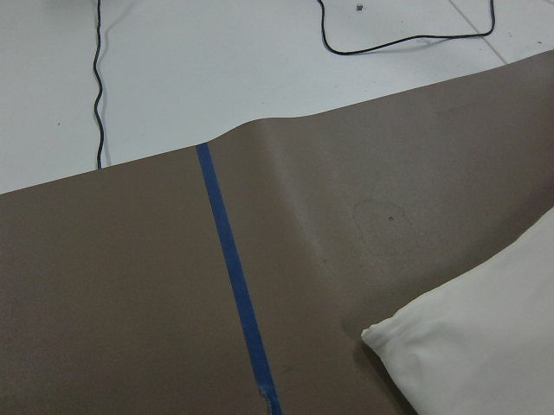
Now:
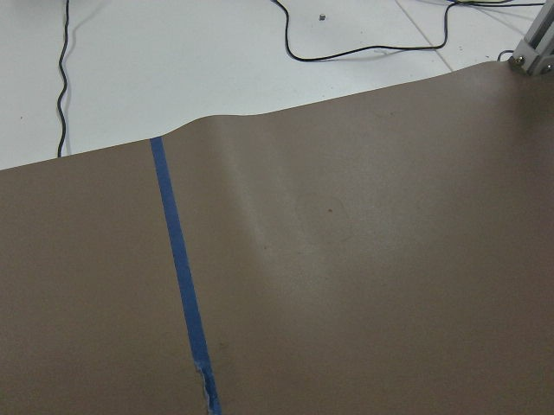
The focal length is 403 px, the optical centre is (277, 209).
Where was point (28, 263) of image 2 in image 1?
[80, 280]
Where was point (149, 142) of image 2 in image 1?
[195, 149]
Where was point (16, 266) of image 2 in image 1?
[69, 284]
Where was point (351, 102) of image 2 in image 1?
[405, 99]
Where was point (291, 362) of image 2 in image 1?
[361, 386]
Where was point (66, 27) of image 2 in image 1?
[98, 29]
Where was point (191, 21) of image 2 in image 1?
[224, 17]
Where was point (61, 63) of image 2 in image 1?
[95, 66]
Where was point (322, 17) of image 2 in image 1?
[359, 7]
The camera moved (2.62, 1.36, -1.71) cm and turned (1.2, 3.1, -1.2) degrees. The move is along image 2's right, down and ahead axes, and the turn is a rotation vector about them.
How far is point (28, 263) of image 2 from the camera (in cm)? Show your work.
Match in image 1: (80, 280)
Lens distortion: small
With the camera's turn undone = (80, 280) rotated by (-1.2, -3.1, 1.2) degrees = (50, 286)
Disparity in y = 286 − 263 = 23 px
Pixels from centre = 286 − 209 = 77 px
Depth = (focal length × move down − pixels from centre × move ahead) ÷ disparity = (403 × 1.36 − 77 × (-1.71)) ÷ 23 = (548.08 − (-131.67)) ÷ 23 = 679.75 ÷ 23 = 29.6 cm
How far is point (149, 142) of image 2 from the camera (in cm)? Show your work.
Match in image 1: (195, 149)
Lens distortion: small
With the camera's turn undone = (195, 149) rotated by (-1.2, -3.1, 1.2) degrees = (174, 155)
Disparity in x = 174 − 149 = 25 px
Pixels from centre = 174 − 277 = -103 px
Depth = (focal length × move right − pixels from centre × move ahead) ÷ disparity = (403 × 2.62 − (-103) × (-1.71)) ÷ 25 = (1055.86 − 176.13) ÷ 25 = 879.73 ÷ 25 = 35.2 cm
